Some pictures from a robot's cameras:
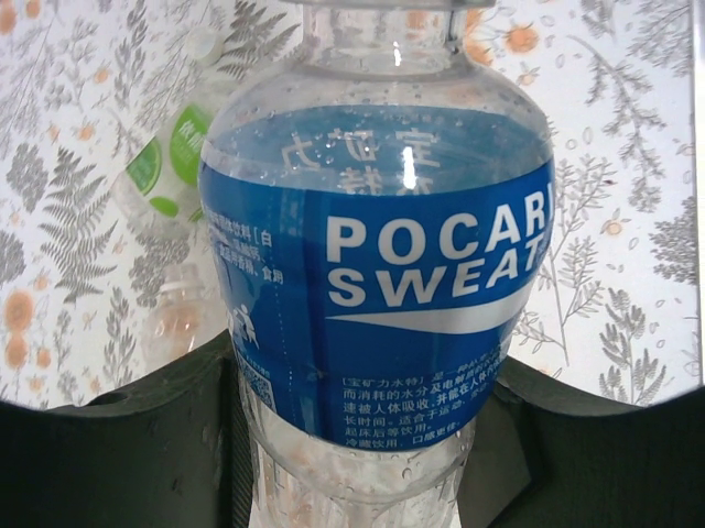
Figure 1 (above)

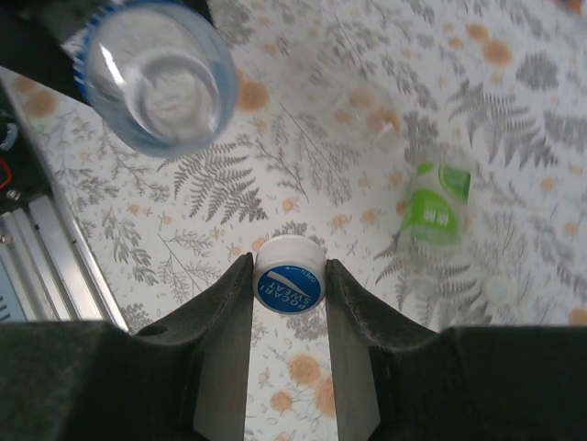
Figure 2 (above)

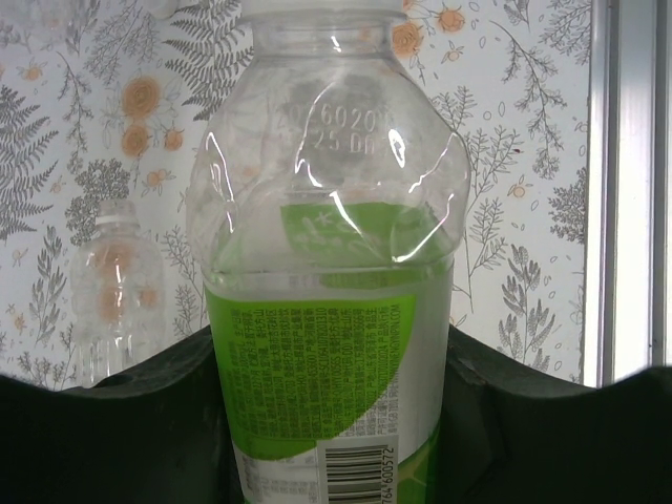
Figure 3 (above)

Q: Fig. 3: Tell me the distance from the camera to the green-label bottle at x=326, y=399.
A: about 0.080 m
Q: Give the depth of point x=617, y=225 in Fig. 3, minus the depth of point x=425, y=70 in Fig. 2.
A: -0.197 m
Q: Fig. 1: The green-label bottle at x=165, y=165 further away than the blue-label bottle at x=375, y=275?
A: yes
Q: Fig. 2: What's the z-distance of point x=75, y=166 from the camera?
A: about 0.434 m
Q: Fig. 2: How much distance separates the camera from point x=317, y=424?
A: about 0.362 m
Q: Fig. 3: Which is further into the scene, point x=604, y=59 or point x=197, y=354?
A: point x=604, y=59
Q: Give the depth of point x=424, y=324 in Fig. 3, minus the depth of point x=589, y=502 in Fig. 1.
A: 0.028 m
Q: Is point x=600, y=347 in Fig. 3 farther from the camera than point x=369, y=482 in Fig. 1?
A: yes
